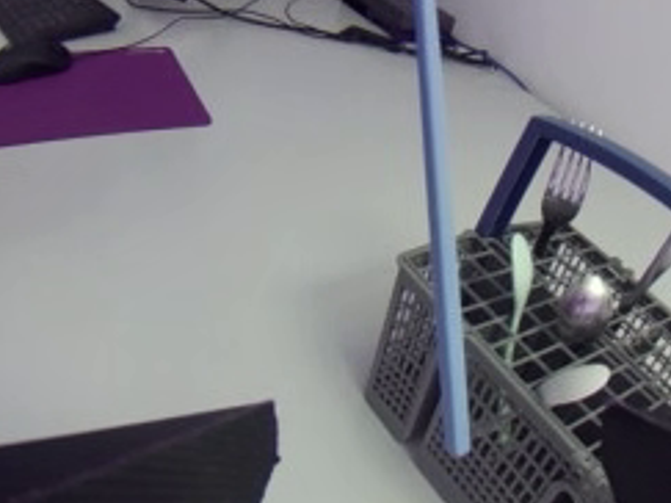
In this image, the depth of the point at 15,222 is roughly 50.0 cm.
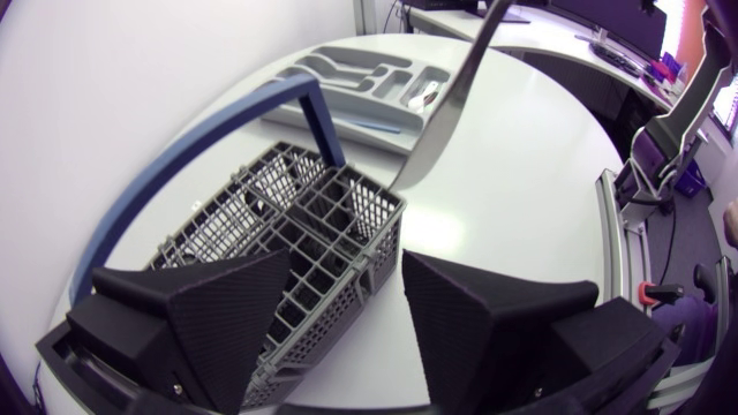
In this image, the depth of the point at 347,368 is roughly 21.4 cm.
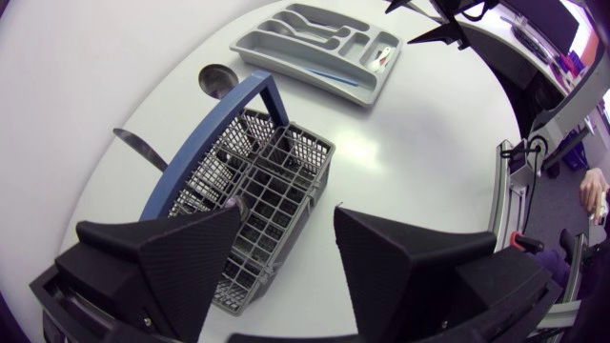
In this image, the depth of the point at 362,201 is roughly 32.6 cm.
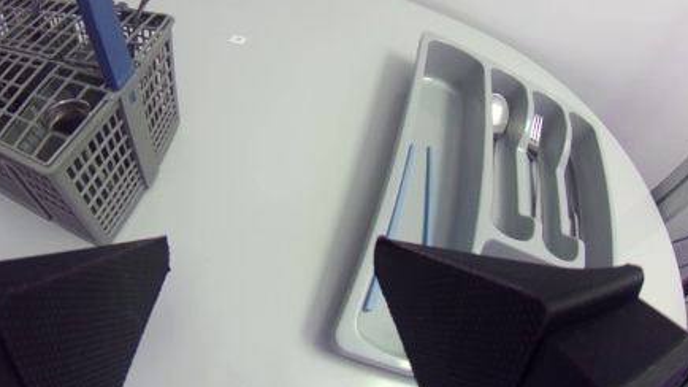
In this image, the depth of the point at 156,249 is roughly 8.8 cm.
